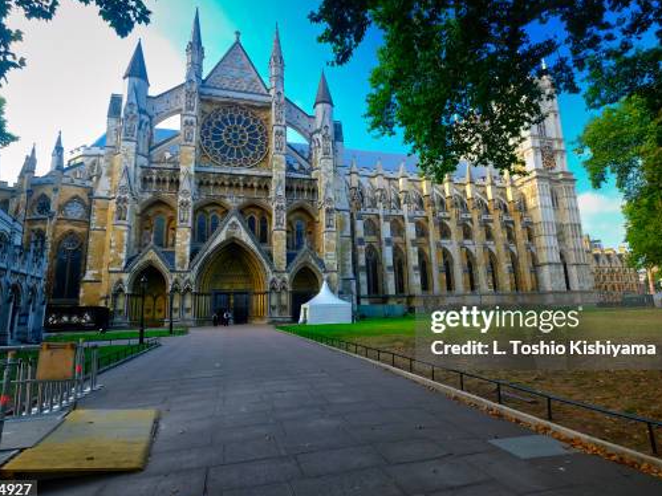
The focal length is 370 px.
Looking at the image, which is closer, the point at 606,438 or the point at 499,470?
the point at 499,470

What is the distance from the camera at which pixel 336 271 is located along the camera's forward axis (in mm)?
30928

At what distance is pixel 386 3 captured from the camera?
7.11 meters

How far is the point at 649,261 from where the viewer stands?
26336 mm

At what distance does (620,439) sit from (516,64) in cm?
802

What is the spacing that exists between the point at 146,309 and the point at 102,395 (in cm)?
2446

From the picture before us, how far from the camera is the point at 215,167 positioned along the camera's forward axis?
31277 millimetres

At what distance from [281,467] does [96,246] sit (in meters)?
29.7

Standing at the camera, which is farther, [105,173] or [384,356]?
[105,173]

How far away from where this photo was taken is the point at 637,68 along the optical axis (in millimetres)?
9303

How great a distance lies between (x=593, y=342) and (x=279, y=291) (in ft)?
74.3

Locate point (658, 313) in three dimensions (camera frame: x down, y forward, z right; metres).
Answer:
(4.50, 24.49, 22.51)

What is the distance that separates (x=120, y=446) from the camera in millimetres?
4208

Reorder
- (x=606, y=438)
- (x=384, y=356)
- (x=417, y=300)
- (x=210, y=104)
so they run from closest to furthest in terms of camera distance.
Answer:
1. (x=606, y=438)
2. (x=384, y=356)
3. (x=210, y=104)
4. (x=417, y=300)

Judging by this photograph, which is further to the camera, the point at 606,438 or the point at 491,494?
the point at 606,438

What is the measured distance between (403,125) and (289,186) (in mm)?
23467

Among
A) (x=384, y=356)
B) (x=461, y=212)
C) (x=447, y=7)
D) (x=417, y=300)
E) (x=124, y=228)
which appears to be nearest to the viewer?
(x=447, y=7)

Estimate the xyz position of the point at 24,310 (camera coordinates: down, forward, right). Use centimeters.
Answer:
(298, 1790, -1454)

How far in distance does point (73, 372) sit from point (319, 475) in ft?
15.8

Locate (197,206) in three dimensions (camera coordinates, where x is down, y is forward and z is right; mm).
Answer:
(-3446, 30308, -10960)

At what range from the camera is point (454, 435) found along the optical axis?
4388 millimetres

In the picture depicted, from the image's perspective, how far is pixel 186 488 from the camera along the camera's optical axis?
10.8 feet

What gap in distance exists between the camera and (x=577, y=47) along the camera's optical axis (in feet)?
29.4
